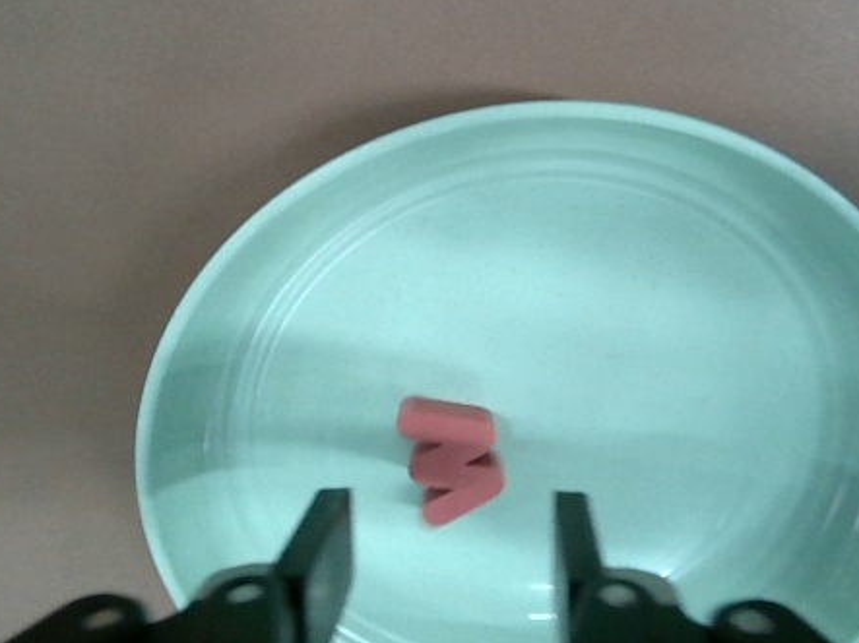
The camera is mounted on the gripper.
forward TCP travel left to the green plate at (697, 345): 1.3 inches
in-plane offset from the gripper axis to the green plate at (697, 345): 2.4 inches to the right, 1.4 inches up
